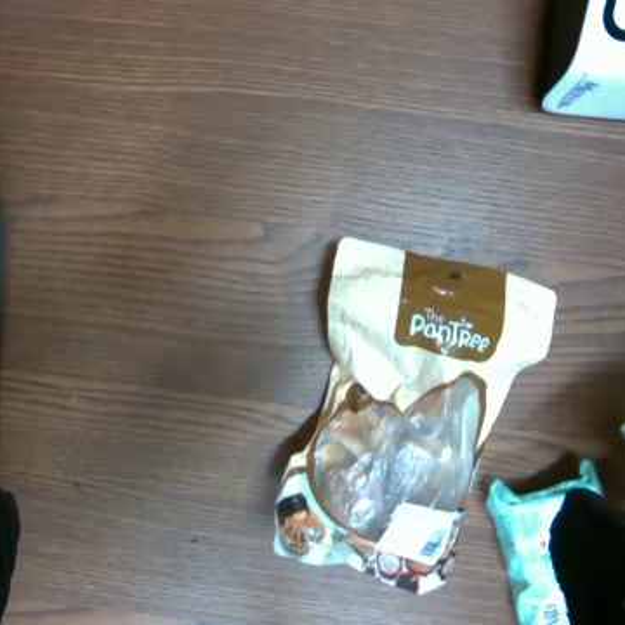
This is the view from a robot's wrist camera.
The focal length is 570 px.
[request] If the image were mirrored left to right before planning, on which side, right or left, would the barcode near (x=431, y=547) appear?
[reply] Left
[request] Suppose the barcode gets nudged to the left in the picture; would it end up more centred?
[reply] Yes
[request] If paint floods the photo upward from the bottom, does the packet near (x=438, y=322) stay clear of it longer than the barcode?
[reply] Yes
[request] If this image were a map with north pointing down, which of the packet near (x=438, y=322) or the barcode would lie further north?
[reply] The barcode
